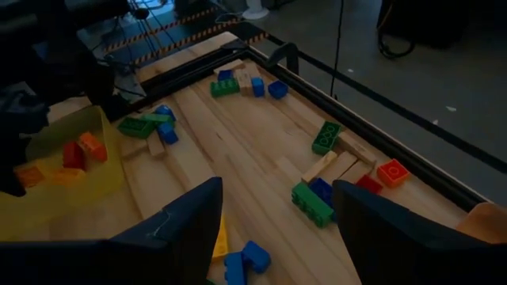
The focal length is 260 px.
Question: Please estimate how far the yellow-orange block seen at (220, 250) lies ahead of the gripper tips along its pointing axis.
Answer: About 17.5 cm

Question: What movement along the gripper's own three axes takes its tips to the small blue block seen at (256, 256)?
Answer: 1.1 cm left, 18.8 cm down, 15.5 cm forward

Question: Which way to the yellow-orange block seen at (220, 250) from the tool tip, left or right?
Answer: Left

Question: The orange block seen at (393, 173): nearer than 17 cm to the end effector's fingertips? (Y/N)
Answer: N

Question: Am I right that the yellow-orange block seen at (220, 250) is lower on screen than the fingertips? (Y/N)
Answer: Y

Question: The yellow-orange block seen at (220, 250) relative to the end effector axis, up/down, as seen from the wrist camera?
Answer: 19.7 cm down

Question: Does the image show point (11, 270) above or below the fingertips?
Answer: Below

